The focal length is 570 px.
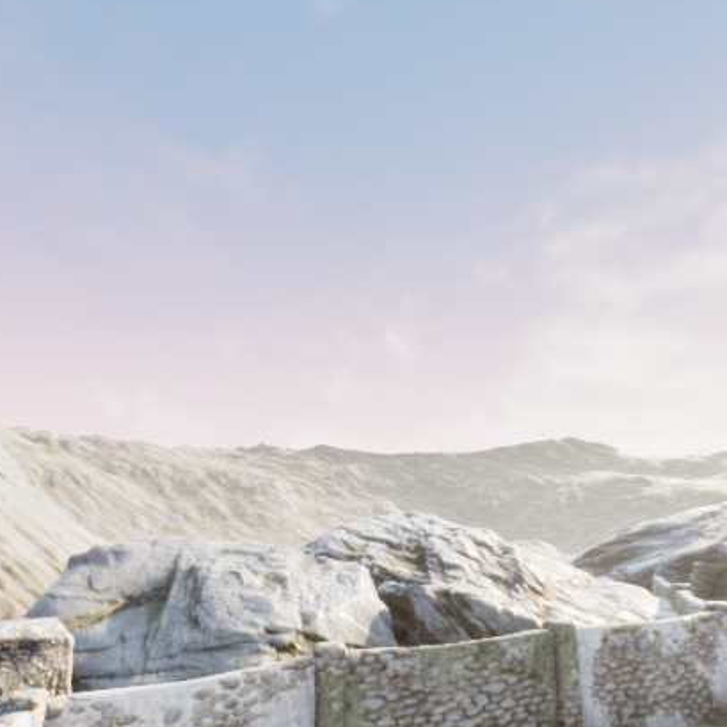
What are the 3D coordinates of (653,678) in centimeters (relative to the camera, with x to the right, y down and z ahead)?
(818, 893, 1435)

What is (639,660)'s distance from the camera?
14.4m

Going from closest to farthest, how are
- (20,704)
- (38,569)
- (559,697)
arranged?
(20,704)
(559,697)
(38,569)

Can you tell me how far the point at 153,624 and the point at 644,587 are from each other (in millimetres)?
24888

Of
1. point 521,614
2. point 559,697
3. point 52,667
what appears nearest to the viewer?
point 52,667

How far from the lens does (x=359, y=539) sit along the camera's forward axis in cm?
2428

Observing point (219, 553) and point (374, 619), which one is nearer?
point (374, 619)

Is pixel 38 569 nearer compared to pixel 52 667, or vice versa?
pixel 52 667

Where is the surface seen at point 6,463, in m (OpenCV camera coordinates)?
(-41.09, 12.40, 69.33)

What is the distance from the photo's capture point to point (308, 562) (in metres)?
18.5

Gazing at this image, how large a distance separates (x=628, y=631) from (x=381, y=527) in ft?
44.8

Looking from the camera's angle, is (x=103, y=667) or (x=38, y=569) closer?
(x=103, y=667)

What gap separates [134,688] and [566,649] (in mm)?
10334

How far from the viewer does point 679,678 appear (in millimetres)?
14573

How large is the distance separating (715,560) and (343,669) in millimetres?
21360

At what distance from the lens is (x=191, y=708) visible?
1100 cm

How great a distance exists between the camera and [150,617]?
14.8m

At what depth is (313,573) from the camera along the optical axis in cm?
1763

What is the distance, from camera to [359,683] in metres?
12.4

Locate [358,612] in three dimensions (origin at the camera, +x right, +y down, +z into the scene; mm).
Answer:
(-106, 7342, 15813)

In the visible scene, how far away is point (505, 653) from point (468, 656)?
1.06m

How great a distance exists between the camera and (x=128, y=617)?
48.7 feet

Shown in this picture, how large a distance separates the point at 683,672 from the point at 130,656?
14870 millimetres
